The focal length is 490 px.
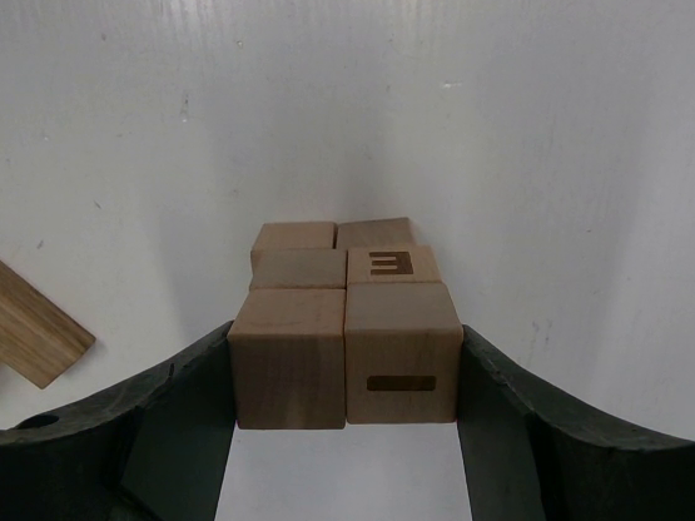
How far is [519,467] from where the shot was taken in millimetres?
79

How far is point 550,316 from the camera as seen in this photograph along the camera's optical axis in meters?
0.223

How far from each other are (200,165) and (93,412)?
13.2cm

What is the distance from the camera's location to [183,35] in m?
0.177

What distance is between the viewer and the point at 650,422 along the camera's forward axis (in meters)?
0.249

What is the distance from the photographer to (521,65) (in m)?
0.179

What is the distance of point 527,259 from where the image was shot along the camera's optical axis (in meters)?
0.211

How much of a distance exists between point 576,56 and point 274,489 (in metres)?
0.255

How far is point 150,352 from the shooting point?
0.234 metres

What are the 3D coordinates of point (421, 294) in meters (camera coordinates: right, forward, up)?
(0.021, 0.141, -0.010)

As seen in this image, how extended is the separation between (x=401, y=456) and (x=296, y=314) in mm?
160

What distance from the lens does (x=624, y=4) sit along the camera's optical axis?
169 millimetres

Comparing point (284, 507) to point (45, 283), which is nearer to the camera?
point (45, 283)

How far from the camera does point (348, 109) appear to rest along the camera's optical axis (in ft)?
0.612

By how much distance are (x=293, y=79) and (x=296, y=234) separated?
0.188 feet

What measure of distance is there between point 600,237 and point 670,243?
3.2 cm

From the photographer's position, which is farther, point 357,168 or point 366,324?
point 357,168

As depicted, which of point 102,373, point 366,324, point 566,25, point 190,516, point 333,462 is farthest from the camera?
point 333,462

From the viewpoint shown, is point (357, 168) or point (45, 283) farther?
point (45, 283)

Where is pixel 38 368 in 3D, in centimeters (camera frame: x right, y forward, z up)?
(-13.8, 22.2, -4.8)

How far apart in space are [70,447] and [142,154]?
0.154m

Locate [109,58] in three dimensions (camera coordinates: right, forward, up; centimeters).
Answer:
(-8.6, 18.1, 7.3)

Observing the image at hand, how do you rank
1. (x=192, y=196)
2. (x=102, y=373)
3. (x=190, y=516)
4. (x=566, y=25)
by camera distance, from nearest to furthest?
(x=190, y=516) < (x=566, y=25) < (x=192, y=196) < (x=102, y=373)
